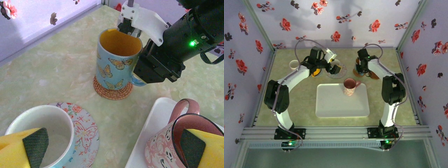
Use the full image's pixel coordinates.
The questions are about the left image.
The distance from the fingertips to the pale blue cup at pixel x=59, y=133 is 0.212 m.
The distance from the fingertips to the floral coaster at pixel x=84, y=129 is 0.211 m.
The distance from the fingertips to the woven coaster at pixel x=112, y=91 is 0.253 m.
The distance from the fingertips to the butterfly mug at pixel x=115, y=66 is 0.171 m.
